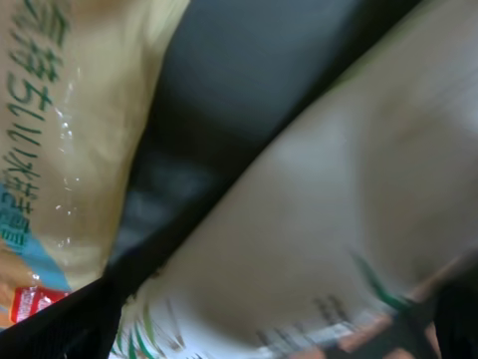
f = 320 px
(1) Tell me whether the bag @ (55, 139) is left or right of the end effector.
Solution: left
